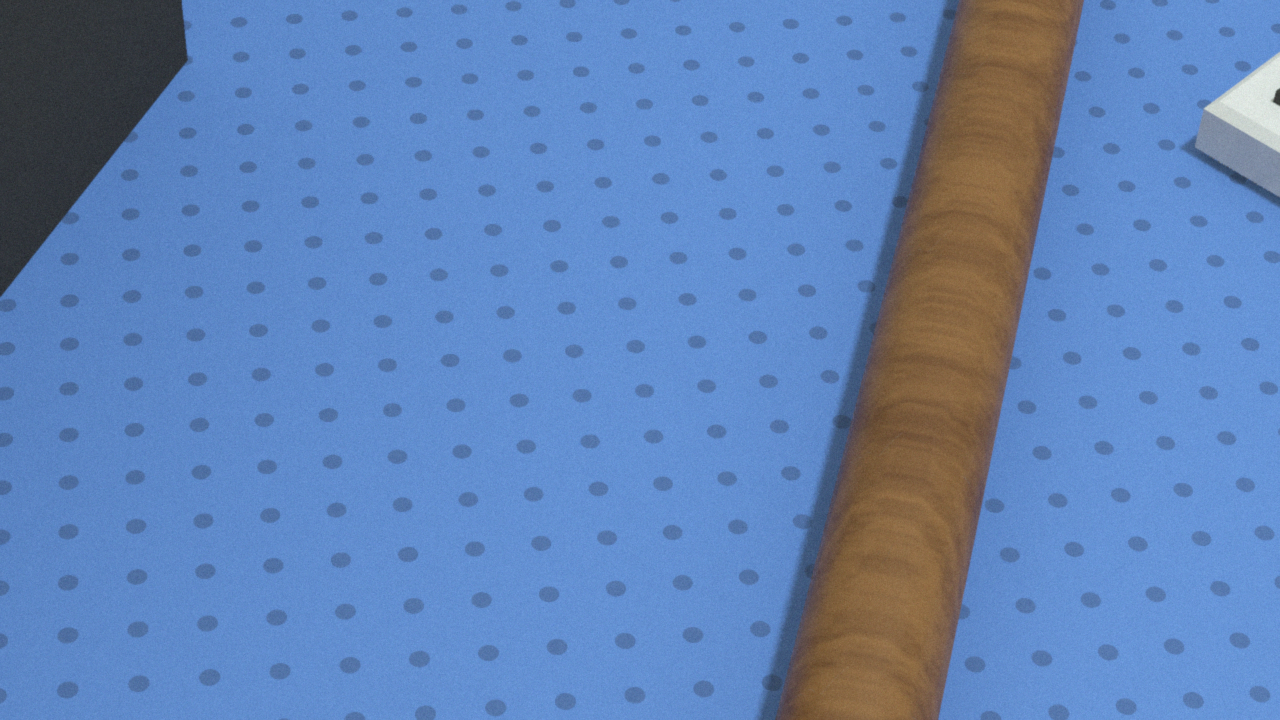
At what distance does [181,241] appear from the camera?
0.526 m

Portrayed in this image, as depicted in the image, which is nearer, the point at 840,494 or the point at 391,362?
the point at 840,494

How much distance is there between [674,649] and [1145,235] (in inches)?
5.55

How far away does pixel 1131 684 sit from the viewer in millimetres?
459

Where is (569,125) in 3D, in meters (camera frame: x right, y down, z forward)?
(-0.014, -0.047, 0.554)

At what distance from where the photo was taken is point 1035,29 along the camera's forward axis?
542 millimetres

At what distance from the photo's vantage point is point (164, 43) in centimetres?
55.1

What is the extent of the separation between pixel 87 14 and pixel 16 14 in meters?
0.028

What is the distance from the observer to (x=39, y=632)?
18.03 inches

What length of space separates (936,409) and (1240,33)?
160mm

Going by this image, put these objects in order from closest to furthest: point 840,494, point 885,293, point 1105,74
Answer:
point 840,494 → point 885,293 → point 1105,74

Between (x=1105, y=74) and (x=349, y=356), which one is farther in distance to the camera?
(x=1105, y=74)

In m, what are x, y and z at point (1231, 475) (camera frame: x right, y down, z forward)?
(0.106, 0.021, 0.493)

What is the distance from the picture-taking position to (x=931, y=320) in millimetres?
482

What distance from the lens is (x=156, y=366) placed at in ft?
1.648

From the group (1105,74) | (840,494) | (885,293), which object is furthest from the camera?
(1105,74)

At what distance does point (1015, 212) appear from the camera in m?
0.507

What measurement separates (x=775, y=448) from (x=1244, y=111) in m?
0.125

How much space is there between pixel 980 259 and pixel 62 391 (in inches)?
6.58

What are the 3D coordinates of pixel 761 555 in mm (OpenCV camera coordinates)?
(21, 34, 476)

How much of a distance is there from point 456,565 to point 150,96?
137mm

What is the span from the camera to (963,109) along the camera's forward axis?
1.722 feet

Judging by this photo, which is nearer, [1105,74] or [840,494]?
[840,494]
